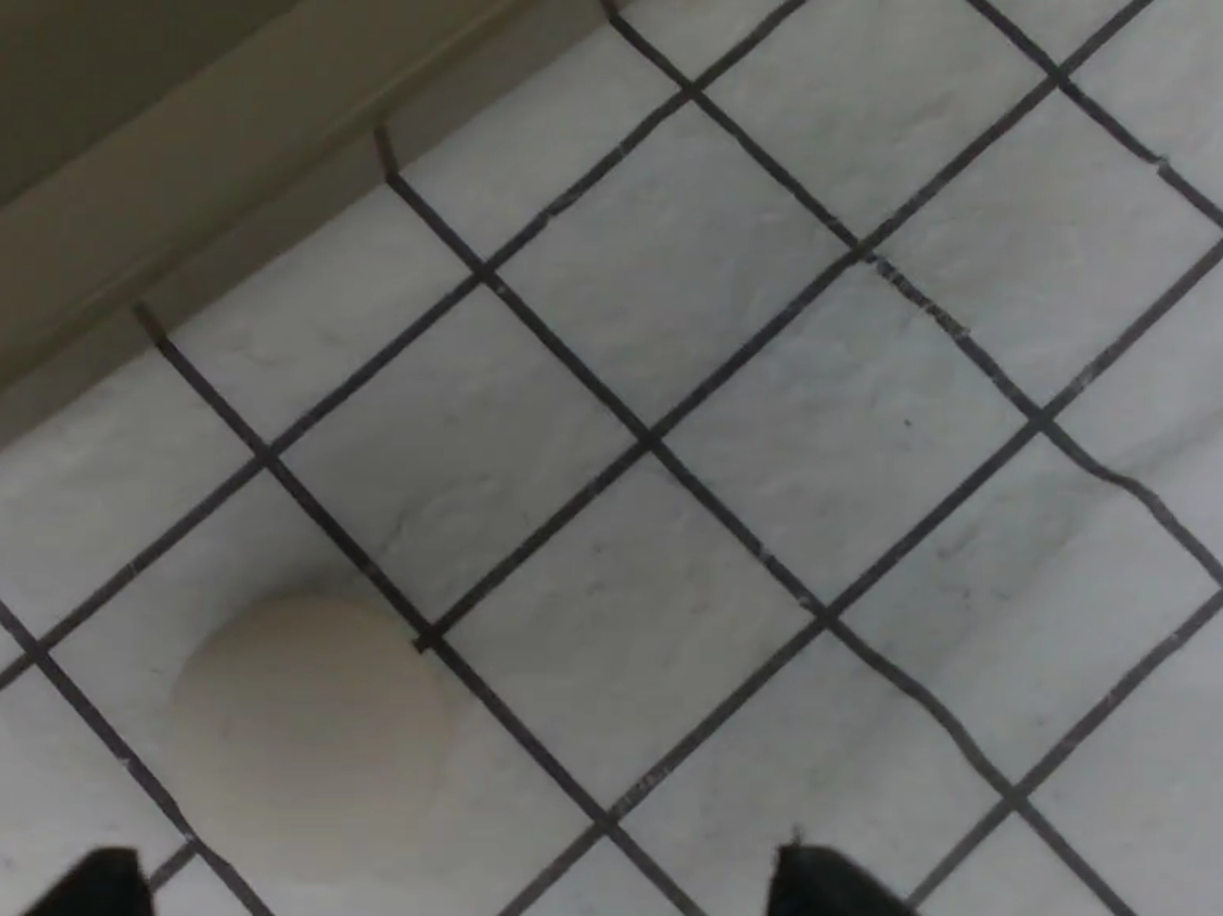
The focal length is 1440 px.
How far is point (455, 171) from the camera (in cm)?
24.4
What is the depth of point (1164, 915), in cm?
21.6
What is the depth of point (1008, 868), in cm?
21.7
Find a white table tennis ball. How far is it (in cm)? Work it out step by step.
Position in the image: (308, 720)
Edges: (274, 877), (337, 600)
Size in pixels = sqrt((337 - 274)**2 + (877 - 600)**2) = 284 px
Physical size ~ 4.3 cm
Distance from the camera = focal length * physical size / size in pixels = 1440 * 4.3 / 284 = 21.8 cm
